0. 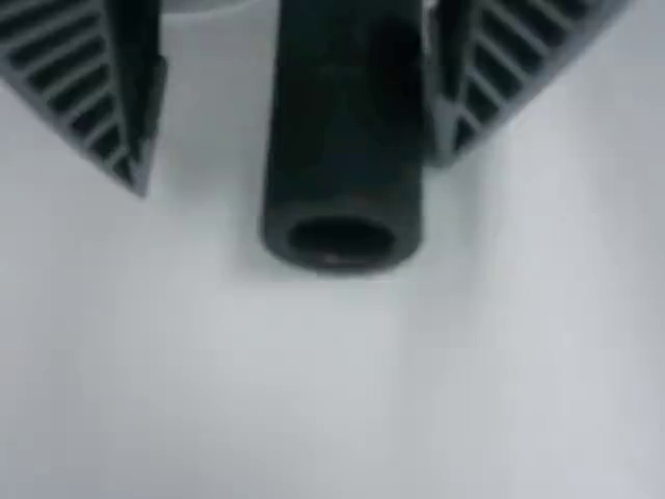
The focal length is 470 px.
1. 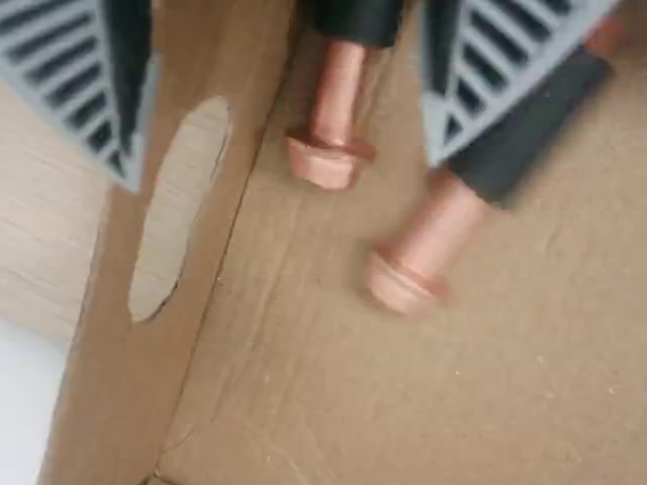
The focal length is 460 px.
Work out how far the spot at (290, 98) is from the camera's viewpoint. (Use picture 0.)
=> 90 mm.
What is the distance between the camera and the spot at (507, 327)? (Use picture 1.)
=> 150 mm.
